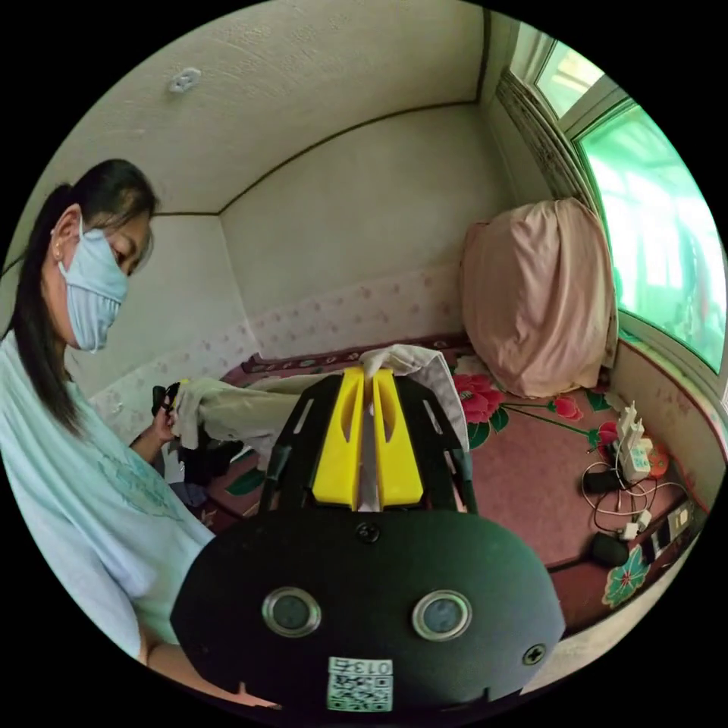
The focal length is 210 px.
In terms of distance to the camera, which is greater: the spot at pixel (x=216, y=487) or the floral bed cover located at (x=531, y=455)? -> The spot at pixel (x=216, y=487) is the farther one.
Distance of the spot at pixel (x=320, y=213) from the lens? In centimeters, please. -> Looks like 150.6cm.
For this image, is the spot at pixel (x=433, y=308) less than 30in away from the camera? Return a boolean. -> false
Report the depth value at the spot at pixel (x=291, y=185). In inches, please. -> Approximately 56.3in.
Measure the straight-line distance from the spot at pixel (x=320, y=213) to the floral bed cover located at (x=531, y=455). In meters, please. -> Straight line: 2.103m.
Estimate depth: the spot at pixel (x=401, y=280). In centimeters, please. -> It's about 160.2cm away.
